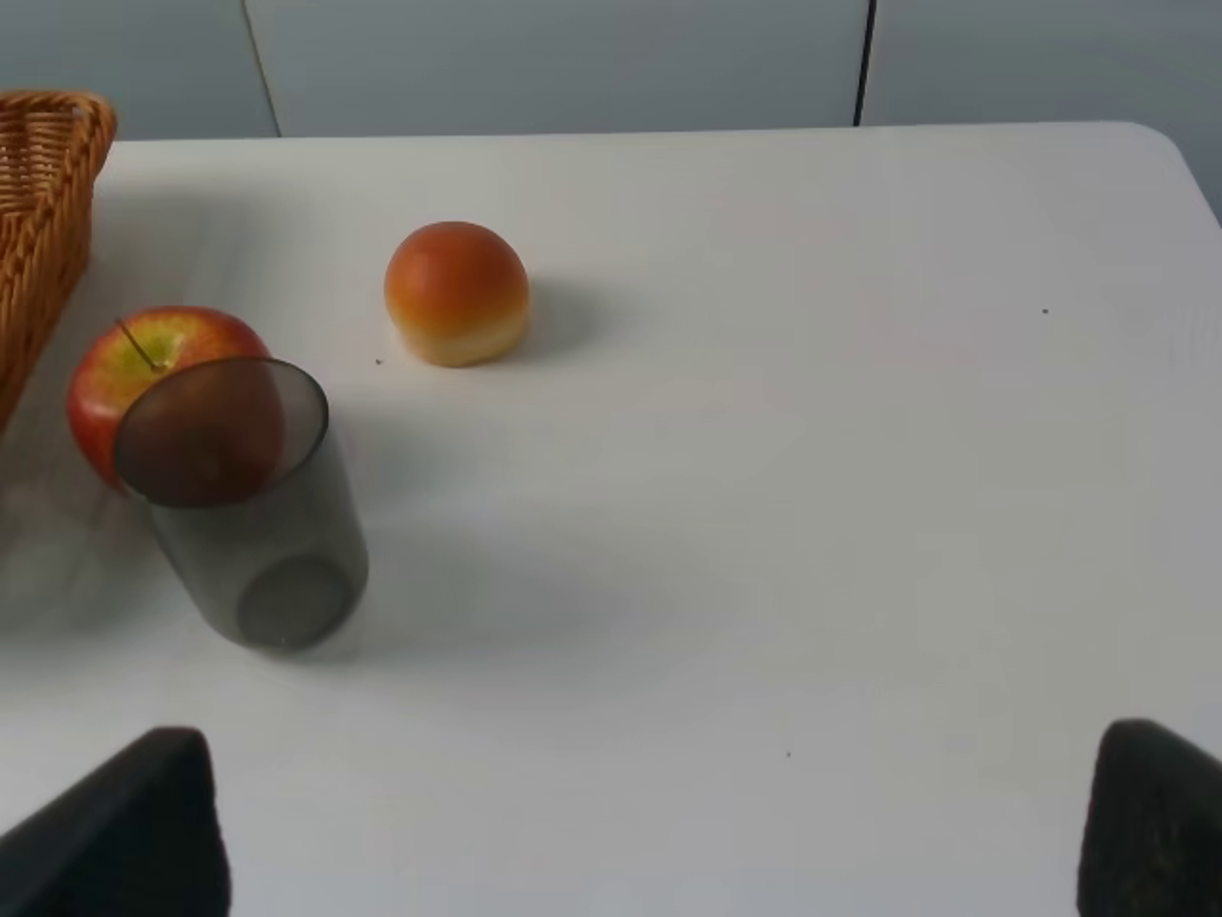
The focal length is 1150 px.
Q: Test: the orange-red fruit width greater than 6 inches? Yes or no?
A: No
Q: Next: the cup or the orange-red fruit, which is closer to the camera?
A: The cup
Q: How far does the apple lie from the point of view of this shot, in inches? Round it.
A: 18 inches
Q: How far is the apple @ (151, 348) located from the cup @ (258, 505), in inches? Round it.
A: 5 inches
